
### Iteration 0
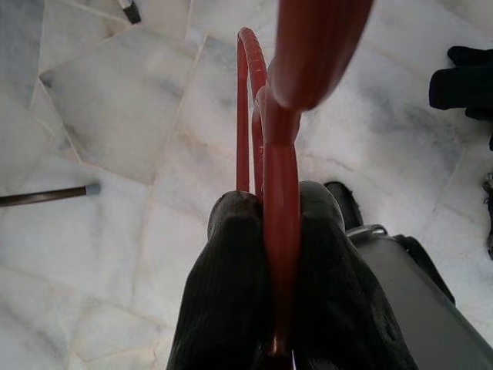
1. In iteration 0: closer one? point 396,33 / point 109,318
Point 396,33

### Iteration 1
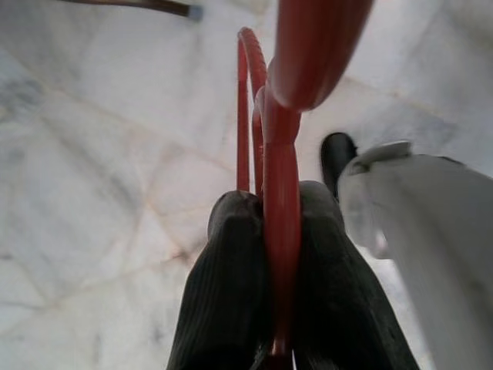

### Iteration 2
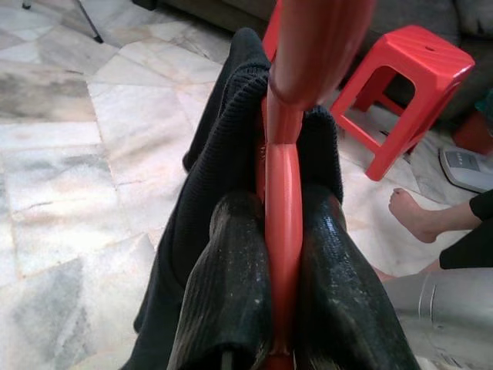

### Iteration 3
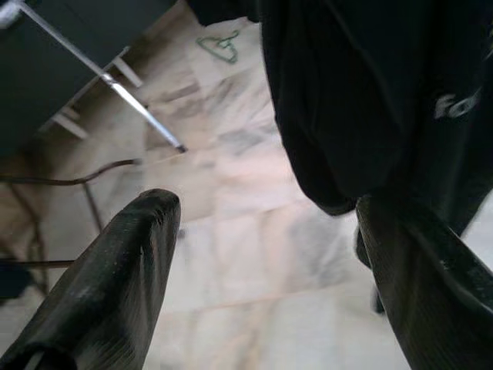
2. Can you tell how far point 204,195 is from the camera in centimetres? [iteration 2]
~10.2 cm
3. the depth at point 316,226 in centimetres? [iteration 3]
~81.4 cm

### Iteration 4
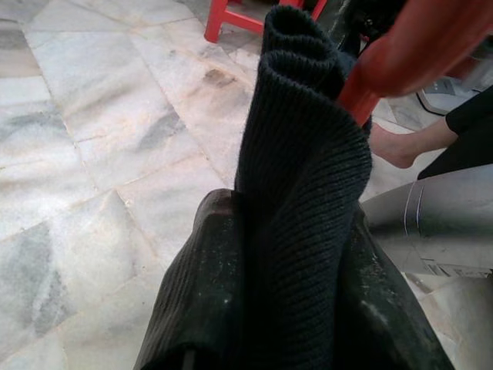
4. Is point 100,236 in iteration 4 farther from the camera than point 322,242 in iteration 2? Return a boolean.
True

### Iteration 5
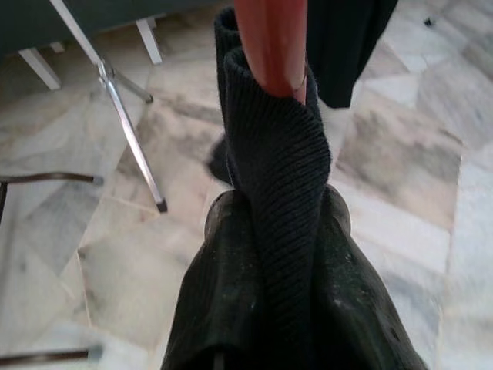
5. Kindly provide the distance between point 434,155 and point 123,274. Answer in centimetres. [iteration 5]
~86.6 cm
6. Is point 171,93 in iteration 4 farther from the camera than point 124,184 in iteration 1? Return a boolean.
True
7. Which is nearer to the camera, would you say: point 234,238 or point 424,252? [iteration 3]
Point 424,252
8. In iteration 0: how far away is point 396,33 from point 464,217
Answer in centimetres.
~37.6 cm
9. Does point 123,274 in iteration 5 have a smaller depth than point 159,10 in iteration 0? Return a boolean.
False
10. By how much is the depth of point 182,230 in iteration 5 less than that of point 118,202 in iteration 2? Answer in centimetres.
11.9 cm
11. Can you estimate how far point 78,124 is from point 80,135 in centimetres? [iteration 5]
~4.8 cm
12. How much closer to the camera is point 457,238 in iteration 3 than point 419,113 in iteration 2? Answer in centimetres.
93.8 cm
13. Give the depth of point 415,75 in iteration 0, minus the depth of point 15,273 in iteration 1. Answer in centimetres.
-22.3 cm
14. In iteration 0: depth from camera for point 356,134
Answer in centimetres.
~59.9 cm
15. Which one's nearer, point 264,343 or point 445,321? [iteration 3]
Point 445,321
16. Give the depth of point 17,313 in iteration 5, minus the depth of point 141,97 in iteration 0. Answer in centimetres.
10.3 cm
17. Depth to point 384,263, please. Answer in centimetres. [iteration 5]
~70.6 cm
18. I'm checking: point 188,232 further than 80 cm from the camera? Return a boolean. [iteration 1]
False
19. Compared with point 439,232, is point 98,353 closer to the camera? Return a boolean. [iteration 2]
True
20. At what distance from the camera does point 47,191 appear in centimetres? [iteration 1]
~72.4 cm
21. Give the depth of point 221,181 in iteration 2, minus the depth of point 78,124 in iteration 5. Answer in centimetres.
-92.1 cm
